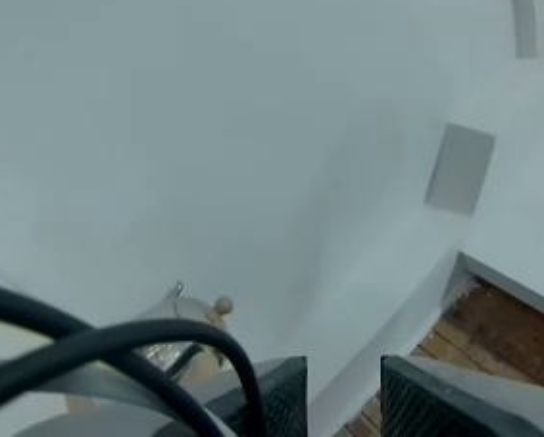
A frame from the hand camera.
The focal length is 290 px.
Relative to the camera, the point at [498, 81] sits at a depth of 25 inches.
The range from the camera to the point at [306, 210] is 22 inches.
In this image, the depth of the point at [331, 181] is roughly 22 inches.
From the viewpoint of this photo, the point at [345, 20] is 17 inches away.
